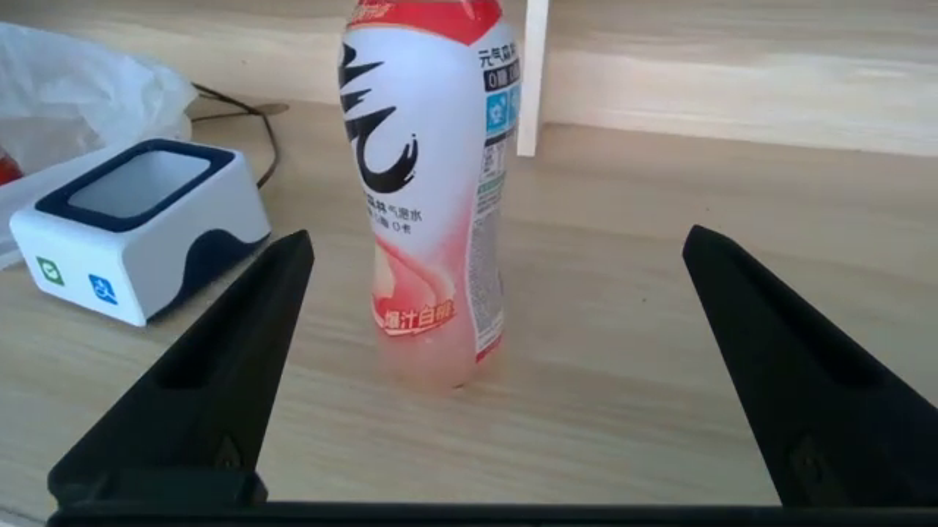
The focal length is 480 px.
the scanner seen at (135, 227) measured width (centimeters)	14.5
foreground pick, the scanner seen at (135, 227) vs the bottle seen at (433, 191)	bottle
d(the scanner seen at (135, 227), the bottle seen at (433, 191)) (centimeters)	19.0
